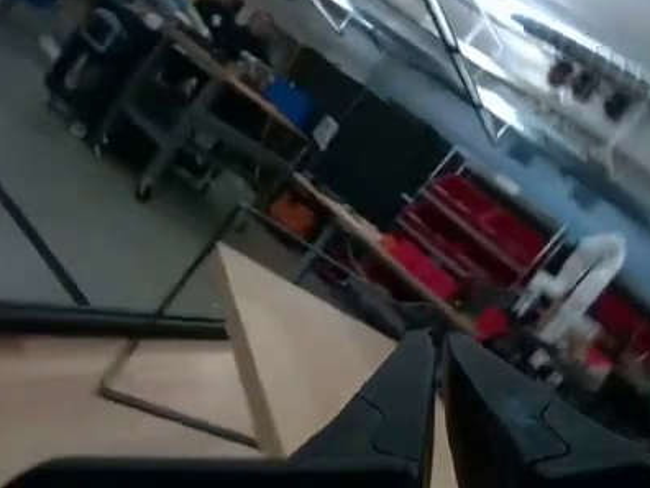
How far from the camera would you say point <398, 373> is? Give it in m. Roughly 0.081m.
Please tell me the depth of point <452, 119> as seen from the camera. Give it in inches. Maybe 159.2in.
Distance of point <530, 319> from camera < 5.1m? yes
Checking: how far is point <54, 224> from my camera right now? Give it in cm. Roughly 262.0cm from the viewpoint.
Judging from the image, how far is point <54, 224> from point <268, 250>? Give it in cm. Estimated: 137.4cm.
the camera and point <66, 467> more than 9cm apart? no
